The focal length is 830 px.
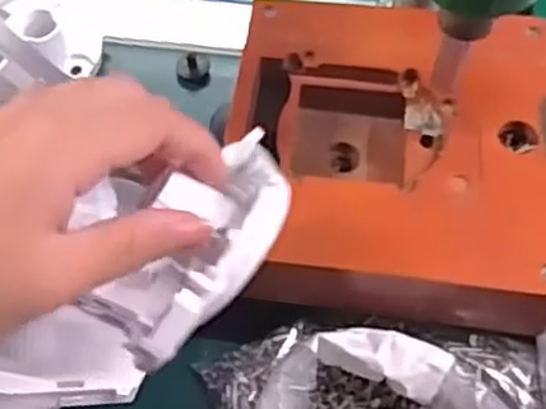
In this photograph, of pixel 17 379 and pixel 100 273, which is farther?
pixel 17 379

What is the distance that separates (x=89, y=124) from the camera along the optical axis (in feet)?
0.792

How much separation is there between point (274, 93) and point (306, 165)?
39mm

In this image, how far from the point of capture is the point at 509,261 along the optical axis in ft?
1.166

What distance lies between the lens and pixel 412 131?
15.63 inches

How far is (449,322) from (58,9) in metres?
0.291

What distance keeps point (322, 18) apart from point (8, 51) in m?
0.156

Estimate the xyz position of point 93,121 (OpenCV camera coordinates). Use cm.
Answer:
(-5.3, -2.4, 24.2)

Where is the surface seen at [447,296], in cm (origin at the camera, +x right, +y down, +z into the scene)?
(7.8, 4.1, 38.9)

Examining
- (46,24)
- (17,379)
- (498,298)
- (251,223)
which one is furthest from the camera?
(46,24)

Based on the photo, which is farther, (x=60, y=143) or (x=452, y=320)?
(x=452, y=320)

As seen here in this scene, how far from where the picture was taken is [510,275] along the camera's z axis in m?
0.355

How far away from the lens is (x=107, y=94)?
0.810 ft

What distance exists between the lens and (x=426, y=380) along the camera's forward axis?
1.218 feet

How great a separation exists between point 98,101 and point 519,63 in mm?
232

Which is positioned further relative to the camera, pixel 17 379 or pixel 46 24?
pixel 46 24

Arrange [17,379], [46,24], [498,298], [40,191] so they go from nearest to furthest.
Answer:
1. [40,191]
2. [17,379]
3. [498,298]
4. [46,24]

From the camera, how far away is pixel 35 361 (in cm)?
35.6

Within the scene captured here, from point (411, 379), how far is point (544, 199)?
96 mm

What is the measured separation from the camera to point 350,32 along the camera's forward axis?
0.415 m

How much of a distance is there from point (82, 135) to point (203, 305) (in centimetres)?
6.1

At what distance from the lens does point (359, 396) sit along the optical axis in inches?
15.27

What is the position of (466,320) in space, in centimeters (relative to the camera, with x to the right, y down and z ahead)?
(8.7, 5.2, 39.2)
